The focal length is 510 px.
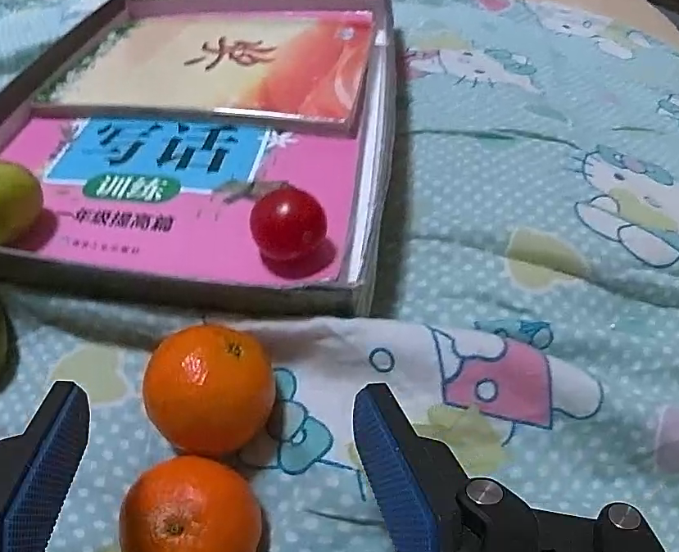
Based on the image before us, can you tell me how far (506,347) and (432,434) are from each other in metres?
0.034

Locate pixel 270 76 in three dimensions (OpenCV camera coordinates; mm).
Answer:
(-36, -115, 275)

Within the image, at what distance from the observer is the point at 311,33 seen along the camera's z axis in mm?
318

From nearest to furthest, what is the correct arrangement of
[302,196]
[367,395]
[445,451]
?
[445,451]
[367,395]
[302,196]

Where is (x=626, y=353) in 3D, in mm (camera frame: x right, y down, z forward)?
(104, 27, 158)

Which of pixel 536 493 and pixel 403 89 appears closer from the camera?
pixel 536 493

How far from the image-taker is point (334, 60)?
0.951ft

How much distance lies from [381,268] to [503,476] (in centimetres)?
9.5

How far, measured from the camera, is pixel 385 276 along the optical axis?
0.643ft

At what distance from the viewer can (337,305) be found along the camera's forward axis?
153mm

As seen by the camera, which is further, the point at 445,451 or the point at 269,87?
the point at 269,87

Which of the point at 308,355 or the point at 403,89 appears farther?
the point at 403,89

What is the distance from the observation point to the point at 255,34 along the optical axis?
316 mm

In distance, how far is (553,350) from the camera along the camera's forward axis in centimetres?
16.1

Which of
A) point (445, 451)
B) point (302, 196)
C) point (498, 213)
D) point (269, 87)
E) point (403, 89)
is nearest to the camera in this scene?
point (445, 451)

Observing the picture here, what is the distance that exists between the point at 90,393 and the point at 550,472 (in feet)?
0.496

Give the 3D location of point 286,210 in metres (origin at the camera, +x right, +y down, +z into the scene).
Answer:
(-0.019, -0.023, 0.181)

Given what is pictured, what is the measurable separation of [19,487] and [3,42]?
46.3 centimetres

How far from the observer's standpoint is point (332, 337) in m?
0.152

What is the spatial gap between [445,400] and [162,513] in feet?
0.273

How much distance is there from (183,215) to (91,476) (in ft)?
0.386

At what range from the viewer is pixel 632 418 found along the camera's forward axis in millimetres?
134

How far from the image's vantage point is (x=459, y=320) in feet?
0.579
